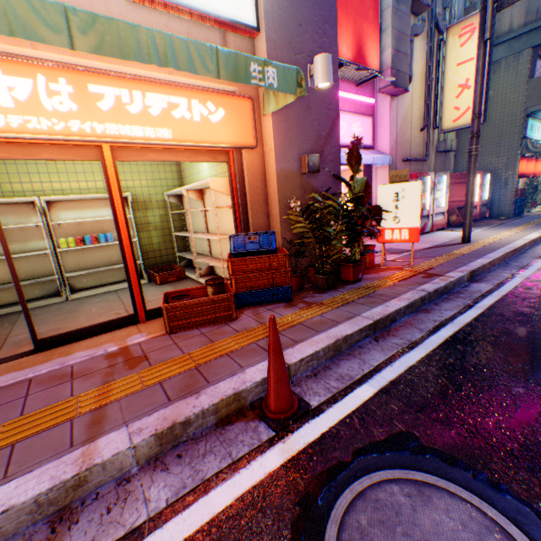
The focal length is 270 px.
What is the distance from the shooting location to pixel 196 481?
5.79ft

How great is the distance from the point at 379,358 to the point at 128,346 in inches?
115

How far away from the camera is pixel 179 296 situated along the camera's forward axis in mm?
3967

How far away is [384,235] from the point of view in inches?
226

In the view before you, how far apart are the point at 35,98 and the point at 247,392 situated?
370 cm

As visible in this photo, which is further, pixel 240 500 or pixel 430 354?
pixel 430 354

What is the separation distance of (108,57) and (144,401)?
9.88 feet

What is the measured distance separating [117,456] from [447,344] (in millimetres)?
3313

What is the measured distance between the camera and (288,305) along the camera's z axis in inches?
161

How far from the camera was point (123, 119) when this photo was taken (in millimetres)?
3328

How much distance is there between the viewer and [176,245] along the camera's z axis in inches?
273

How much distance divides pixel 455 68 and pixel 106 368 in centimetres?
1329

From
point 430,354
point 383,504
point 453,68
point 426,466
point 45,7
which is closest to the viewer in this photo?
point 383,504

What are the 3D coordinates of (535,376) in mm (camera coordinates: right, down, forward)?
(2398, 960, 2447)

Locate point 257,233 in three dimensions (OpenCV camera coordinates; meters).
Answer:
(-0.18, -0.50, 3.70)

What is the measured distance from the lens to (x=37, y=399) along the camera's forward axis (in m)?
2.42

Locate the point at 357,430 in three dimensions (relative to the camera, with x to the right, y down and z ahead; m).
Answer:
(0.66, 1.21, 2.05)

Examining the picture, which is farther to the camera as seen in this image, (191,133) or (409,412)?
(191,133)

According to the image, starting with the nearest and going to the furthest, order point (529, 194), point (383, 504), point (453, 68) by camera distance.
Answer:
point (383, 504)
point (453, 68)
point (529, 194)

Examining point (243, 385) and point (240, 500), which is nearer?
point (240, 500)

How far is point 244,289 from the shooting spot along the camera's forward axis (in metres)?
4.09

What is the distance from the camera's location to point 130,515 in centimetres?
160

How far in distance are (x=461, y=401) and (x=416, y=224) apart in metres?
3.96
